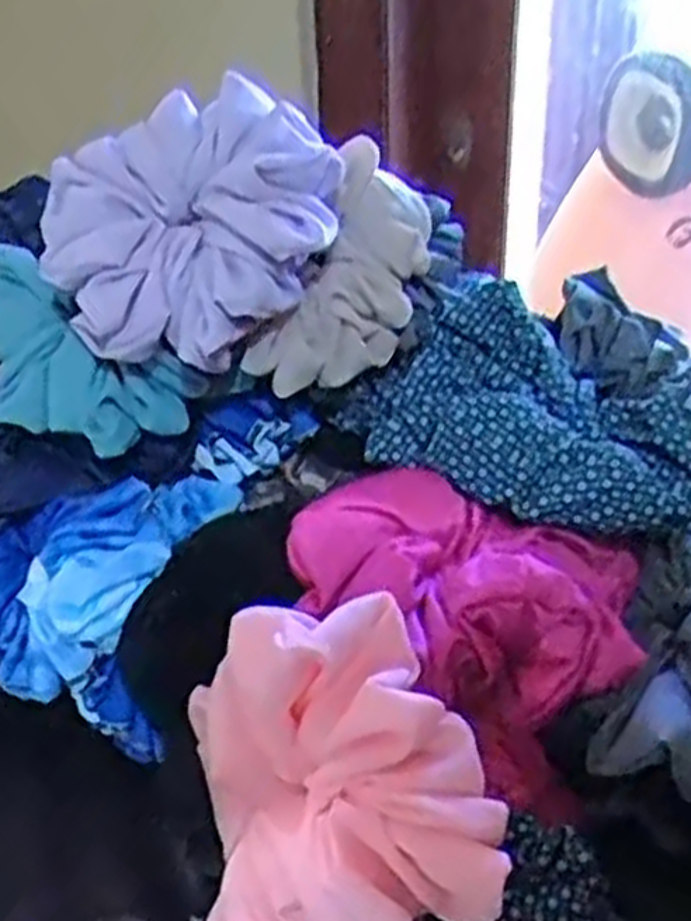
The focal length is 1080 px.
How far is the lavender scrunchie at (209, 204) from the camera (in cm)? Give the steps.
Endpoints: (41, 221), (338, 221)
Real span: about 12.0 cm
Span in the image = 338 - 41 = 297 px
Depth = focal length * real span / span in the image = 1080 * 12.0 / 297 = 43.6 cm
